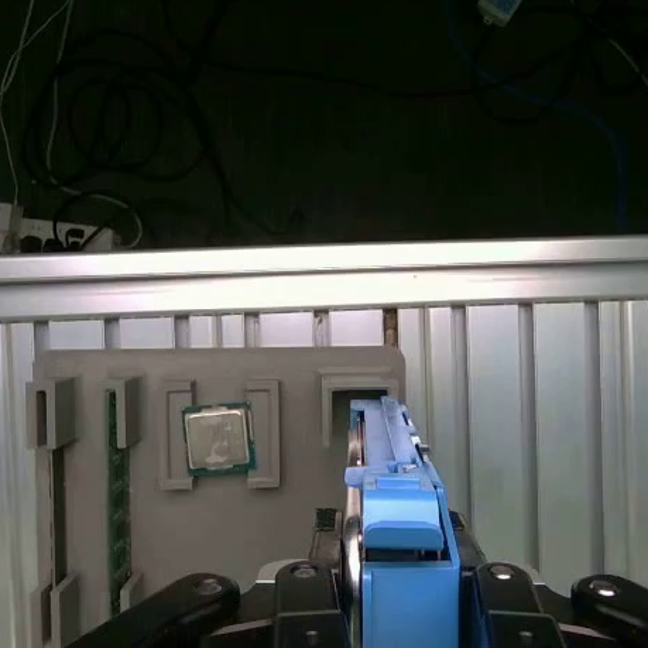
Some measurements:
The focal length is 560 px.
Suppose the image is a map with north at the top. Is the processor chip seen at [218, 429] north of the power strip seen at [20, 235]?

no

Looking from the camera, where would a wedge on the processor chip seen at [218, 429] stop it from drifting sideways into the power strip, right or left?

left

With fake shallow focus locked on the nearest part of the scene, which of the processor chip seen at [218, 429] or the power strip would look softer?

the power strip

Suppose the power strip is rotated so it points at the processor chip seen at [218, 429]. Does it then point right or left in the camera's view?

right

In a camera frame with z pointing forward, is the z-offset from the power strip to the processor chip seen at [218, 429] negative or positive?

negative

